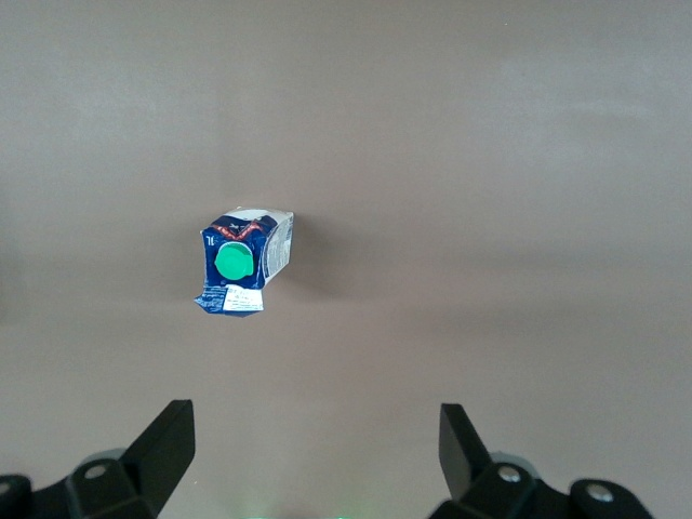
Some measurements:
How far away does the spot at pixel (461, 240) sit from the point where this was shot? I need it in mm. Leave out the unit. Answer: 565
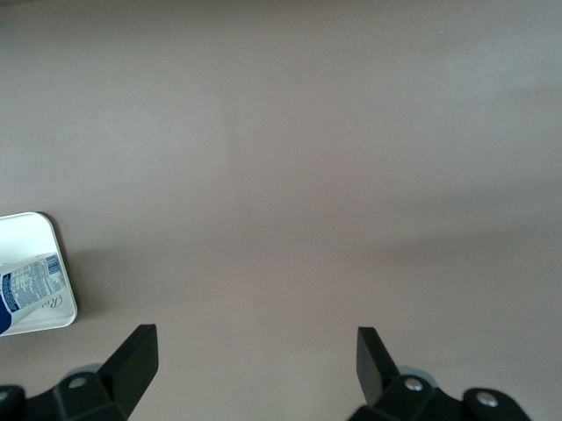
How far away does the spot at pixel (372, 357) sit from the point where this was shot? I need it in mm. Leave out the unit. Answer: 122
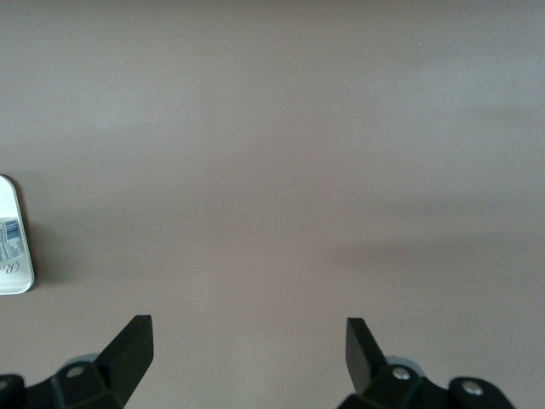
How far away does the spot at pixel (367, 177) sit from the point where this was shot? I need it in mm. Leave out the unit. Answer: 558
